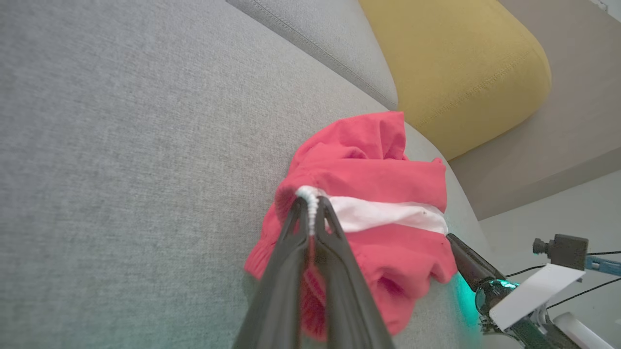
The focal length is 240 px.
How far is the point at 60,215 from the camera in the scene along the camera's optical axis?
9.0 centimetres

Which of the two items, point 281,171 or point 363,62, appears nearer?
point 281,171

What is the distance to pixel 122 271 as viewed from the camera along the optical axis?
96 mm

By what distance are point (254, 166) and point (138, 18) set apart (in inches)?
5.13

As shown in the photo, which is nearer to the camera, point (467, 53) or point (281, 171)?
point (281, 171)

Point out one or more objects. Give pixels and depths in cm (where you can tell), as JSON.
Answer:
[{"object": "yellow cushion", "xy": [451, 63], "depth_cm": 65.3}, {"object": "garment", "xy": [368, 165]}]

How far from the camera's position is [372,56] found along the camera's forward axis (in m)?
0.637

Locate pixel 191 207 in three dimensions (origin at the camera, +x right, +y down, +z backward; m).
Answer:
(-0.063, 0.012, -0.124)

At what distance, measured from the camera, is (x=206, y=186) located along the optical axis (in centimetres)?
13.4

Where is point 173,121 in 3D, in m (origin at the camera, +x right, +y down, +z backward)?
(-0.081, -0.038, -0.138)

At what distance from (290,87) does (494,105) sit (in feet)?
2.216

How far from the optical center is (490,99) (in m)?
0.619

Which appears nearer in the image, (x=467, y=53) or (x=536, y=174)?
(x=467, y=53)

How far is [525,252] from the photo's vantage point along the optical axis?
0.854 m

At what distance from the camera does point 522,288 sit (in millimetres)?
212

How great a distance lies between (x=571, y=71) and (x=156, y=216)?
3.633 feet

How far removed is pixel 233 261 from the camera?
0.127 metres

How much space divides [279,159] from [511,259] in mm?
1106
